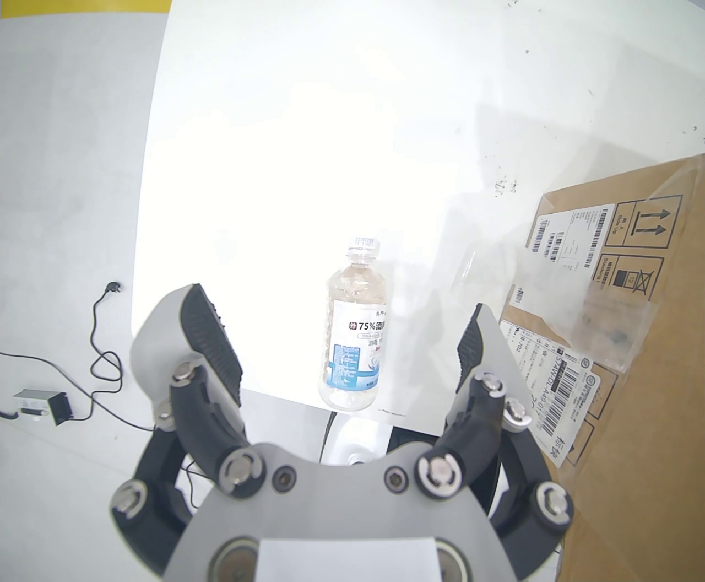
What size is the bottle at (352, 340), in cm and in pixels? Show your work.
Actual size ≈ 17.8 cm
Edge pixels: (347, 410), (361, 237)
Apparent size = √((361 - 347)² + (410 - 237)²) = 174 px
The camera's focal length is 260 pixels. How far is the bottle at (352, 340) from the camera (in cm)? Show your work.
Distance = focal length · actual size / apparent size = 260 · 17.8 / 174 = 26.6 cm
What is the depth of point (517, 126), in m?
0.270
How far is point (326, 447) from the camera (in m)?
0.726
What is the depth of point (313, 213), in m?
0.301
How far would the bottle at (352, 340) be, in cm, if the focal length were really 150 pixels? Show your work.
Distance = focal length · actual size / apparent size = 150 · 17.8 / 174 = 15.3 cm
